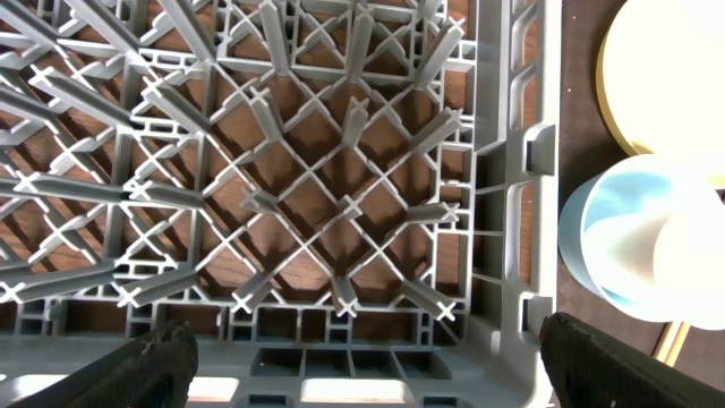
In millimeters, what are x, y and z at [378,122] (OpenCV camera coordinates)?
(11, -64, 287)

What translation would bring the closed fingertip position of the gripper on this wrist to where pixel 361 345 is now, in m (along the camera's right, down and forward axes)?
(-0.002, 0.069, 0.173)

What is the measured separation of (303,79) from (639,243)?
25.7 cm

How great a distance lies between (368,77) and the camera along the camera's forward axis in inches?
11.03

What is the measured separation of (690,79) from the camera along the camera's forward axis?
317 mm

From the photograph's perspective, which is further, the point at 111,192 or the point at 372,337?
the point at 372,337

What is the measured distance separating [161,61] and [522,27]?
253 mm

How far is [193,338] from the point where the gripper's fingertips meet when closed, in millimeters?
46

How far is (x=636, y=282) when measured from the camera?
23.2cm

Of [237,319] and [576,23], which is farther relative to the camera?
[576,23]

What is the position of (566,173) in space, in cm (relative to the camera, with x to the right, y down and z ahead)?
(17.0, -2.6, 30.8)

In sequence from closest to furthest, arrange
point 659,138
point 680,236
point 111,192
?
1. point 680,236
2. point 111,192
3. point 659,138

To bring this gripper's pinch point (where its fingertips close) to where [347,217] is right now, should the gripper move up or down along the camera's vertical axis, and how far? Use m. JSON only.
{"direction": "up", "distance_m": 0.025}

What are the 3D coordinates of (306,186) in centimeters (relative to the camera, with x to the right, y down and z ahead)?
(-4.5, -1.4, 27.9)

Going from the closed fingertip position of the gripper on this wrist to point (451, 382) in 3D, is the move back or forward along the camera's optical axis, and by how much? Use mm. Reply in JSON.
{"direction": "forward", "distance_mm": 126}

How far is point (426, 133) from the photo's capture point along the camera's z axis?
0.242 m

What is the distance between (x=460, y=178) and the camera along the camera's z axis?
292 mm

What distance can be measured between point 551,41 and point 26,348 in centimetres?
36.3

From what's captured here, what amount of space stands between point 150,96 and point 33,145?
14.8 centimetres

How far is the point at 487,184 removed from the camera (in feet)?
0.921

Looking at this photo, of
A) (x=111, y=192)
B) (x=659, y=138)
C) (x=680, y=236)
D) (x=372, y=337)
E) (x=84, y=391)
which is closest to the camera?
(x=84, y=391)

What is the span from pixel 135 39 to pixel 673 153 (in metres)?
0.435

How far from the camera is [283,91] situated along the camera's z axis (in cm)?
27.8

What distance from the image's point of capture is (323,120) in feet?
0.927

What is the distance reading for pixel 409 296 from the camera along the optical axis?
255mm

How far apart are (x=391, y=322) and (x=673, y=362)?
0.240 metres

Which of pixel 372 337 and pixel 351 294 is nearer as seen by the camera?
pixel 351 294
